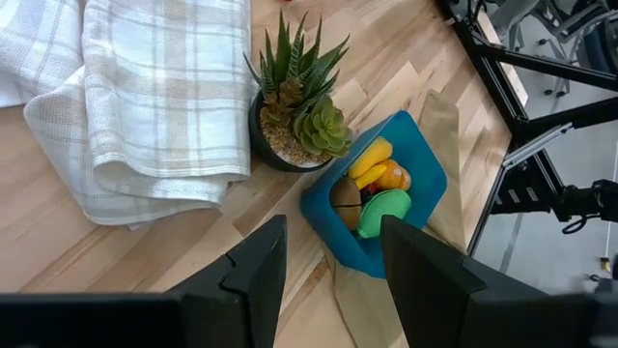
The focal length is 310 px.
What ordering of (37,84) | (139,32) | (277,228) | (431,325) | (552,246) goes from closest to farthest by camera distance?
(431,325) → (277,228) → (37,84) → (139,32) → (552,246)

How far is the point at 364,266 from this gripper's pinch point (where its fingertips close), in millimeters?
247

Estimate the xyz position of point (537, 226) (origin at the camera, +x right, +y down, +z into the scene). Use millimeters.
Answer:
(2063, 454, 2823)

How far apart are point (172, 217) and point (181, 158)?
56 mm

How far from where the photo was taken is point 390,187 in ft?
1.36

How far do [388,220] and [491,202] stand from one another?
63.1 cm

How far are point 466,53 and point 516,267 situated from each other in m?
2.45

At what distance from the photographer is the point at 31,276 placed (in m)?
0.23

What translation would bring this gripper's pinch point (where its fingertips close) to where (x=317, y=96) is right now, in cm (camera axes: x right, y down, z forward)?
(-0.4, -9.3, 17.8)

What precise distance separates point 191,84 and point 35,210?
0.16 metres

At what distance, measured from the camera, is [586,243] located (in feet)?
11.33

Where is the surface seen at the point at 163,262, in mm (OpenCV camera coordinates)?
(-131, 76, 277)

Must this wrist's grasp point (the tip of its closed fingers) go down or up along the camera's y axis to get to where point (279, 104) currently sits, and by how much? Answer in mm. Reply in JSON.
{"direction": "up", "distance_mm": 82}

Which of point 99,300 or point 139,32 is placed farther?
point 139,32

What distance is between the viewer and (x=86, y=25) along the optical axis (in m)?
0.25

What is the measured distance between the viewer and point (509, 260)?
2.45m

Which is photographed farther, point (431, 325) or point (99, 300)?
point (431, 325)

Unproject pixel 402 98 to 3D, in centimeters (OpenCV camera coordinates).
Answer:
(15.1, -13.0, 51.7)

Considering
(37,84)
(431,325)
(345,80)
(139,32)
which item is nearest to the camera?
(431,325)

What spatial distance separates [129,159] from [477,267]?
237 mm

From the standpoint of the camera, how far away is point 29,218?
232 millimetres

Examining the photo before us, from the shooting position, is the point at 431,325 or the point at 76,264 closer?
the point at 431,325

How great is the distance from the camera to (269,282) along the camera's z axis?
77 mm

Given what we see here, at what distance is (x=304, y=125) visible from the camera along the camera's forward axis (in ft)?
0.99

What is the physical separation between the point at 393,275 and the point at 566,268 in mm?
3936

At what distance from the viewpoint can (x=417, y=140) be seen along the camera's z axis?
1.398 feet

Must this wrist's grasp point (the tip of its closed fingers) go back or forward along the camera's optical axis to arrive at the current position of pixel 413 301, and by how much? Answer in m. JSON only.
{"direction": "back", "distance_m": 0.029}
